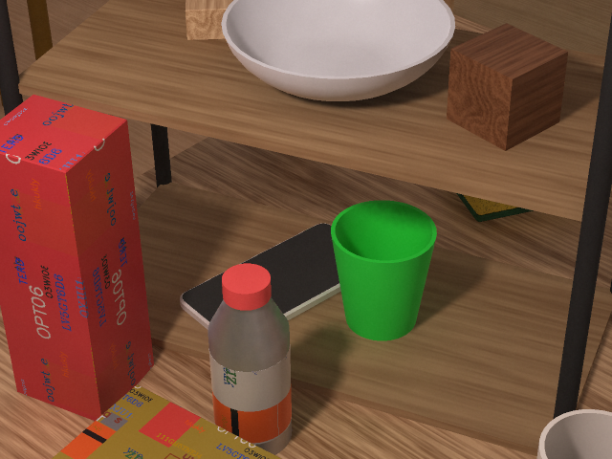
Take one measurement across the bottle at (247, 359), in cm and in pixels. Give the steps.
Real span ≈ 5.1 cm
Edge pixels: (209, 361), (290, 358)
Span in the image = √((290 − 209)² + (361 − 358)²) = 81 px
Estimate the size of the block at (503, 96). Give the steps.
Real span ≈ 7.8 cm
Edge pixels: (497, 146), (512, 26)
Span in the image = √((512 − 497)² + (146 − 26)²) = 121 px
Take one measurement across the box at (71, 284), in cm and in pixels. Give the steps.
Real span ≈ 22.0 cm
Edge pixels: (51, 99), (86, 417)
Span in the image = √((86 − 51)² + (417 − 99)²) = 320 px
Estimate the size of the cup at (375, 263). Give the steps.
Real span ≈ 10.0 cm
Edge pixels: (359, 334), (391, 200)
Span in the image = √((391 − 359)² + (334 − 200)²) = 138 px
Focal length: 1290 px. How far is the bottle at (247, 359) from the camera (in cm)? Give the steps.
Distance from the camera = focal length × real span ÷ span in the image = 1290 × 5.1 ÷ 81 = 81.2 cm
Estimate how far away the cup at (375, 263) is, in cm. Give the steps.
Distance from the camera = focal length × real span ÷ span in the image = 1290 × 10.0 ÷ 138 = 93.5 cm
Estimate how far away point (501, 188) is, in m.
0.74
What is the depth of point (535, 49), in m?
0.78
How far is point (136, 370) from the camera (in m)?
0.90
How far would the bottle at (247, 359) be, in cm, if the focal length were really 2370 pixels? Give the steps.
Distance from the camera = focal length × real span ÷ span in the image = 2370 × 5.1 ÷ 81 = 149.2 cm
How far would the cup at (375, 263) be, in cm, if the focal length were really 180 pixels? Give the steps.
Distance from the camera = focal length × real span ÷ span in the image = 180 × 10.0 ÷ 138 = 13.0 cm
